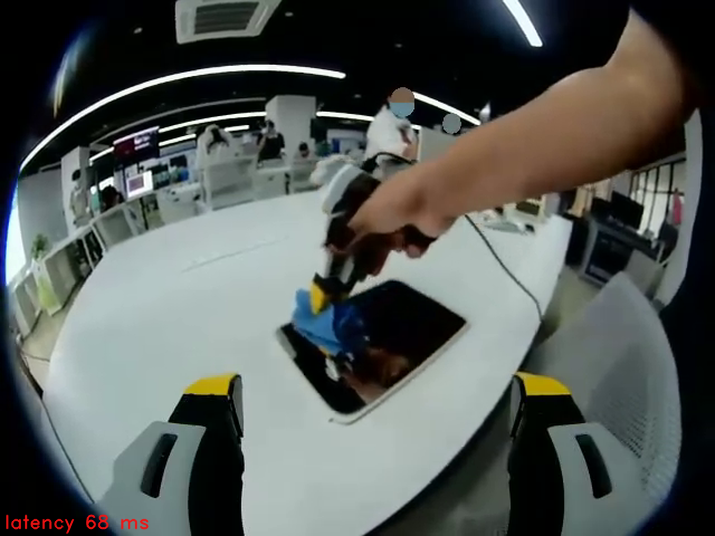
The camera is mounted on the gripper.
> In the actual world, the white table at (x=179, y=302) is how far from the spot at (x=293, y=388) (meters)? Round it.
The white table at (x=179, y=302) and the spot at (x=293, y=388) are 0.30 metres apart.
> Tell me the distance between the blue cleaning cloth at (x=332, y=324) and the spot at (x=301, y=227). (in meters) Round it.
The estimated distance from the spot at (x=301, y=227) to the blue cleaning cloth at (x=332, y=324) is 0.48 metres.
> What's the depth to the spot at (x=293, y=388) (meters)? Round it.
Along the camera's viewing axis, the spot at (x=293, y=388) is 0.22 metres out.
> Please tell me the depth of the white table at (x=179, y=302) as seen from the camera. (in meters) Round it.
From the viewpoint of this photo, the white table at (x=179, y=302) is 0.33 metres away.
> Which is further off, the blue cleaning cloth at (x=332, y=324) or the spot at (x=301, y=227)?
Of the blue cleaning cloth at (x=332, y=324) and the spot at (x=301, y=227), the more distant from the viewpoint is the spot at (x=301, y=227).
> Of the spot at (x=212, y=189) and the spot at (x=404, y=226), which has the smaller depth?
From the camera's viewpoint, the closer of the spot at (x=212, y=189) and the spot at (x=404, y=226) is the spot at (x=404, y=226).
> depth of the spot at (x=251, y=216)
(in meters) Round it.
From where the picture was taken, the spot at (x=251, y=216) is about 0.80 metres away.
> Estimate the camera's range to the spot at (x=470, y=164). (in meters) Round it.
The spot at (x=470, y=164) sits 0.16 metres from the camera.
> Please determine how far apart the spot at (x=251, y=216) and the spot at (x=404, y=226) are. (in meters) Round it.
distance from the spot at (x=251, y=216) to the spot at (x=404, y=226) is roughly 0.76 metres
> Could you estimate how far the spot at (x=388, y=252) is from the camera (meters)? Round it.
In this image, the depth of the spot at (x=388, y=252) is roughly 0.28 metres.
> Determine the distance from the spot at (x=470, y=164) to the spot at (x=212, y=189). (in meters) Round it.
A string stretched from the spot at (x=470, y=164) to the spot at (x=212, y=189) would measure 2.11 metres.
